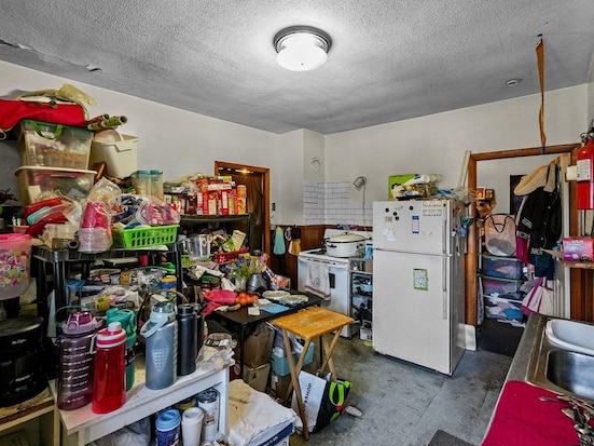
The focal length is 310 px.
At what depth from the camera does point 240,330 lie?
2040mm

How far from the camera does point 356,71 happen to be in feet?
7.56

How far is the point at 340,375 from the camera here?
2.63 m

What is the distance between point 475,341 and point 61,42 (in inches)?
165

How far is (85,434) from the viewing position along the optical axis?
0.94m

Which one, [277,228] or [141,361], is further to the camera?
[277,228]

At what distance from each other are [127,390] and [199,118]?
2851 millimetres

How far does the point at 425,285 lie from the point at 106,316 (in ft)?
7.75

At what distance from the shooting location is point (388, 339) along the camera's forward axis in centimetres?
287

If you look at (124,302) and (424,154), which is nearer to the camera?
(124,302)

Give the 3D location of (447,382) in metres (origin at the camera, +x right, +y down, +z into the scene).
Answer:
(1.24, 1.31, 2.50)

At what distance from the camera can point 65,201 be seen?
153 cm

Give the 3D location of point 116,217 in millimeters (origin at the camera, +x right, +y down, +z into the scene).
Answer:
(-815, -24, 1398)

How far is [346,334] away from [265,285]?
4.12 feet

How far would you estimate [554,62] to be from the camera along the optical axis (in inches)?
84.7

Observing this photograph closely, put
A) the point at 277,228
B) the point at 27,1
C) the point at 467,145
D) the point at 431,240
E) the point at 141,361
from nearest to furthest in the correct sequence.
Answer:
1. the point at 141,361
2. the point at 27,1
3. the point at 431,240
4. the point at 467,145
5. the point at 277,228

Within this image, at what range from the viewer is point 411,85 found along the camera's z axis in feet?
8.40

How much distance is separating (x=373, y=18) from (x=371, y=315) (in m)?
2.67

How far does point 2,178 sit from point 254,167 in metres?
2.30

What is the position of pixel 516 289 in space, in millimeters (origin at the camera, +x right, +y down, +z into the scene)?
(2709, 822, 3728)

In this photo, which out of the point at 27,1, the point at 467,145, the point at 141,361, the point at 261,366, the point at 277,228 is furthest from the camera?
the point at 277,228

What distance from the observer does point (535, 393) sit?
994 mm
